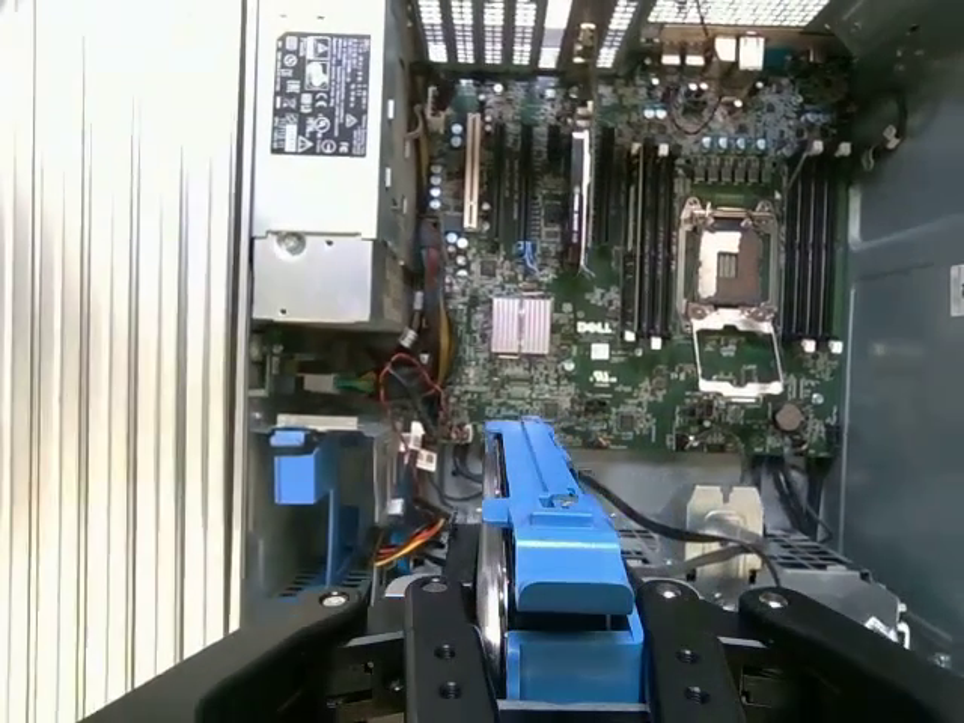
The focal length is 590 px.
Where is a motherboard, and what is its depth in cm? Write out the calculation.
Position in the image: (643, 247)
Endpoints: (636, 449), (641, 63)
Size in the image = √((641 − 636)² + (449 − 63)²) = 386 px
Physical size ≈ 29.7 cm
Distance = focal length × physical size ÷ size in the image = 590 × 29.7 ÷ 386 = 45.4 cm
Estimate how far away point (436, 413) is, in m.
0.42
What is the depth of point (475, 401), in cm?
45.8
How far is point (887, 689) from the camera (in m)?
0.08
